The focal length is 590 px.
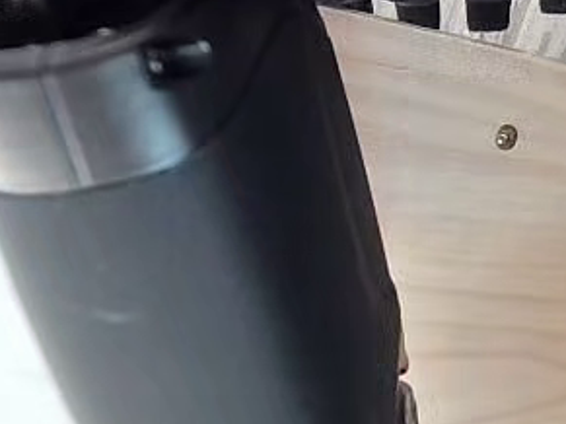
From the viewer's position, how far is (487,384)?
0.224 m

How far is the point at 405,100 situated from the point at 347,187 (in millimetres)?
114

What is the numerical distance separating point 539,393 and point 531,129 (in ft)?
0.361

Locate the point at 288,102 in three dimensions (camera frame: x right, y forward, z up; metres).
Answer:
(0.000, 0.059, 0.011)

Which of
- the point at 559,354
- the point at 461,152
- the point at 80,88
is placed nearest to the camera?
the point at 80,88

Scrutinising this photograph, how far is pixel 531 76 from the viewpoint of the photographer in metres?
0.180

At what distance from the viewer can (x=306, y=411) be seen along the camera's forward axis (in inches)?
2.70

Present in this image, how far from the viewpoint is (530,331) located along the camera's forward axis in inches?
8.61

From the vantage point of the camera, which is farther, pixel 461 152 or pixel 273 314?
pixel 461 152

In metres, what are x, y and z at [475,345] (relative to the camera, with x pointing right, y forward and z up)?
(0.070, 0.216, -0.049)

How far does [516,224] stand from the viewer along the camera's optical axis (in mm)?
201

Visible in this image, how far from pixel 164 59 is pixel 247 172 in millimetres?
13

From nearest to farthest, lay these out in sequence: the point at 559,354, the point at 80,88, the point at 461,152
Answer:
the point at 80,88, the point at 461,152, the point at 559,354

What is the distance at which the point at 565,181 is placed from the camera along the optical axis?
198mm

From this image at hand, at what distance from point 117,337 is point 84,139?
20 millimetres

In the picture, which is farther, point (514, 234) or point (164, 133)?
point (514, 234)

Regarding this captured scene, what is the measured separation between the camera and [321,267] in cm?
6.5

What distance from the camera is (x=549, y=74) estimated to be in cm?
18.1

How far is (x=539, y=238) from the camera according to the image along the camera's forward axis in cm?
20.5

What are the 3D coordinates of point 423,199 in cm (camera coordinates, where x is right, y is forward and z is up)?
(4.5, 19.0, 0.4)

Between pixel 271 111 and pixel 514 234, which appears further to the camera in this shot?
pixel 514 234

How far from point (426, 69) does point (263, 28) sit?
0.127 m
